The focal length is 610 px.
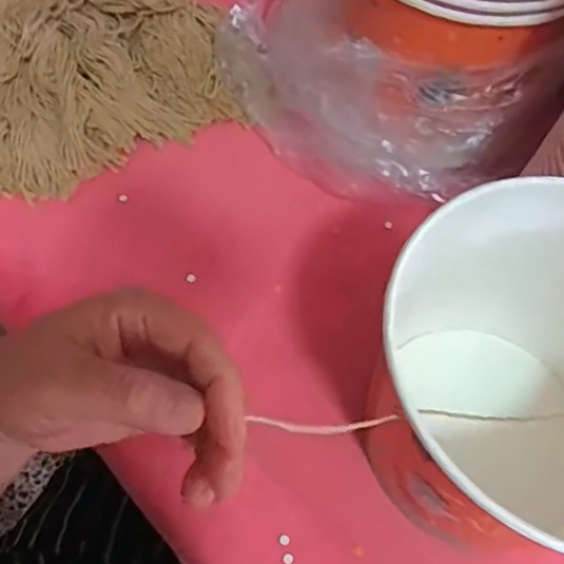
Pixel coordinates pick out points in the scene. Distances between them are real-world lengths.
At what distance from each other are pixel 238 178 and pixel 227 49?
10.7cm

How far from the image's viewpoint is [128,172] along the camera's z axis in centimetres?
43.4

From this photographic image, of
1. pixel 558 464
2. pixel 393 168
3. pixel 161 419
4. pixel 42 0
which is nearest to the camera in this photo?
pixel 161 419

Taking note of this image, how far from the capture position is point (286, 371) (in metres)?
0.353

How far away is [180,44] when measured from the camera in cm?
46.7

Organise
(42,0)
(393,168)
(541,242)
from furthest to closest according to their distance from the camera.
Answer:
(42,0), (393,168), (541,242)

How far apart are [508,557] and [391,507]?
6.7 centimetres

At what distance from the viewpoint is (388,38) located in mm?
376

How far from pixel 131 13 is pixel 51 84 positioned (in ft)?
0.325

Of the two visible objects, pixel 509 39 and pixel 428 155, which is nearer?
pixel 509 39

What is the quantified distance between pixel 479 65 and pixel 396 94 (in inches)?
2.05

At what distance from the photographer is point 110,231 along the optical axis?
41.3cm

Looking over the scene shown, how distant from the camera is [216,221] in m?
0.429

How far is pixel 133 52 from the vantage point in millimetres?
461

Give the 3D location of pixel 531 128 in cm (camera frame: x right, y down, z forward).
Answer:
(16.8, -10.3, 42.1)

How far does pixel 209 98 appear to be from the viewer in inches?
17.65

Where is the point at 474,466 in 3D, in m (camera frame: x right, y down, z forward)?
(0.120, 0.116, 0.380)

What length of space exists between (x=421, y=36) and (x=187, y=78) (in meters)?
0.181

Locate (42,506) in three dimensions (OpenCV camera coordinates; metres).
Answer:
(-0.221, 0.207, 0.542)

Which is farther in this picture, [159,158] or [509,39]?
[159,158]

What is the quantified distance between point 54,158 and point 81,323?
239 mm

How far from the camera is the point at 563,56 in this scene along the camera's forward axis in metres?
0.388

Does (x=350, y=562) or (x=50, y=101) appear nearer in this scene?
(x=350, y=562)
